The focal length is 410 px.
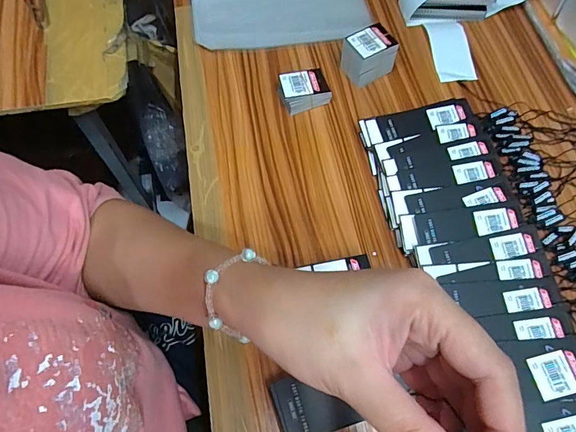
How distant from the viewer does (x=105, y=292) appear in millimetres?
304

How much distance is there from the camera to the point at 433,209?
1.336 feet

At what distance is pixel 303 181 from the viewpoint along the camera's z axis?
0.443 meters

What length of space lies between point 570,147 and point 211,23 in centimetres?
47.8

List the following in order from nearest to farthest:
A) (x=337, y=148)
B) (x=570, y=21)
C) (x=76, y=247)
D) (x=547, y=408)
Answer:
(x=76, y=247) → (x=547, y=408) → (x=337, y=148) → (x=570, y=21)

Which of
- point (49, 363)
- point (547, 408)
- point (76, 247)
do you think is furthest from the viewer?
point (547, 408)

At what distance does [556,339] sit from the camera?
14.12 inches

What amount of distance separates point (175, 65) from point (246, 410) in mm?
482

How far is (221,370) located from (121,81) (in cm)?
35.7

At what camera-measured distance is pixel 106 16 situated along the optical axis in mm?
537

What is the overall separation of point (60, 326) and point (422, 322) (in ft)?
0.639

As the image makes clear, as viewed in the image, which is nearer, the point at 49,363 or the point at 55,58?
the point at 49,363

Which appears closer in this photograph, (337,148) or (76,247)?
(76,247)

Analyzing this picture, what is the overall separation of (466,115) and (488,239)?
0.150 metres

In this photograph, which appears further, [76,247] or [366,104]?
[366,104]

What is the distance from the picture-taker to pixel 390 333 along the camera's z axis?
0.163 meters

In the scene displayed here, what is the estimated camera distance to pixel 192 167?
1.473 ft

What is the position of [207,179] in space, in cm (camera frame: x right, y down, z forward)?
(-8.6, -4.0, 43.8)

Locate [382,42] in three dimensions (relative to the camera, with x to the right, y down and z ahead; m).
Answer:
(0.107, -0.197, 0.465)

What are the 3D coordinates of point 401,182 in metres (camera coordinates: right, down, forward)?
(0.117, -0.035, 0.423)

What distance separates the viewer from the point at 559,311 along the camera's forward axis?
14.55 inches

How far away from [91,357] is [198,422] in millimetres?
218

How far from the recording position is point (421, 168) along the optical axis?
427mm
